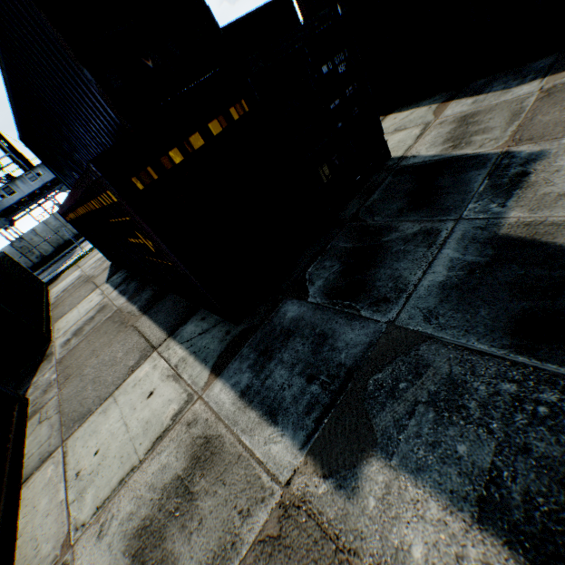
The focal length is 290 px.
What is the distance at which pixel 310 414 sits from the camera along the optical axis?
3.04 m

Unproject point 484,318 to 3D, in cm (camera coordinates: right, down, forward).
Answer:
(199, 36, 286)

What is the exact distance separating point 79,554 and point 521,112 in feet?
30.3

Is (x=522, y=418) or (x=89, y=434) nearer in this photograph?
(x=522, y=418)

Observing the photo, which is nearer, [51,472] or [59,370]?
[51,472]

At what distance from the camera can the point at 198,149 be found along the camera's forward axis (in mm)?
4059

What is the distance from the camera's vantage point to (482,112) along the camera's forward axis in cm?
612

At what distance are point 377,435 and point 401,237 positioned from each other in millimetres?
2940

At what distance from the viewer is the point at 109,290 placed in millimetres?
10622

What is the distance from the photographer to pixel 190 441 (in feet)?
11.7

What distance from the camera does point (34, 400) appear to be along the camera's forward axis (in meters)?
6.81

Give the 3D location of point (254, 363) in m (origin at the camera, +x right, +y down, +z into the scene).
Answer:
(-0.39, 1.13, 4.02)

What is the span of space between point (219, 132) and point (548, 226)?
4.29 metres

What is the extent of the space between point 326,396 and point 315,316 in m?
1.26

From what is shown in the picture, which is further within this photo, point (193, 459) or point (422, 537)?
point (193, 459)

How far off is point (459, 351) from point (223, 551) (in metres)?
2.78

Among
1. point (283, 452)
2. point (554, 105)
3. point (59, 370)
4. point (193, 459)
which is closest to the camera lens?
point (283, 452)

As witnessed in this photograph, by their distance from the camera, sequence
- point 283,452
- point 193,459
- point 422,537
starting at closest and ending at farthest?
point 422,537 < point 283,452 < point 193,459

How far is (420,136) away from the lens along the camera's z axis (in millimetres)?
6798

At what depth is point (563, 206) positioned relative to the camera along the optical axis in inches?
133

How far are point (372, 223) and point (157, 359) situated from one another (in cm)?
464

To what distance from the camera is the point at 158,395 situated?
457 cm

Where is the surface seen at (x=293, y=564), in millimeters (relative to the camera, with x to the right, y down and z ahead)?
(83, 2160, 2196)
